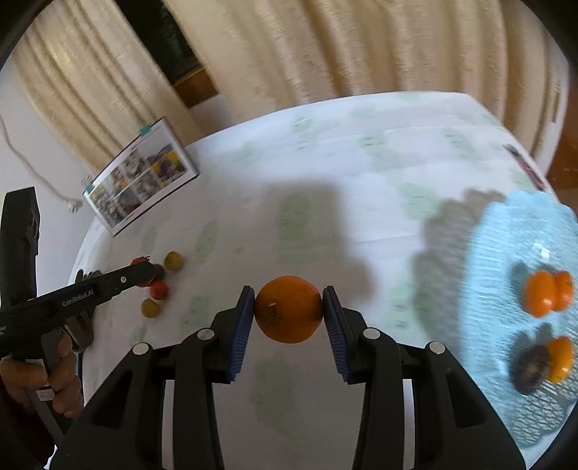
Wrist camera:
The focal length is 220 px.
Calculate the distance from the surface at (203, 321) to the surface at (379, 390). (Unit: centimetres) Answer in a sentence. The segment joining the surface at (203, 321) and the surface at (379, 390) has a length of 21.8 cm.
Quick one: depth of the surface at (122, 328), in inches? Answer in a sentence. Measured from the camera, the surface at (122, 328) is 10.4 in away.
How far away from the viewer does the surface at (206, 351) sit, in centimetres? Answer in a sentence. The surface at (206, 351) lies at roughly 6.8 cm from the camera.
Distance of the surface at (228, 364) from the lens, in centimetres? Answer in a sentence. The range from the camera to the surface at (228, 364) is 6.5 cm.
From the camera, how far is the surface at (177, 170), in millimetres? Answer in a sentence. From the viewpoint of this photo, the surface at (177, 170) is 392 mm away.
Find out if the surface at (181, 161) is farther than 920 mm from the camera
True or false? false
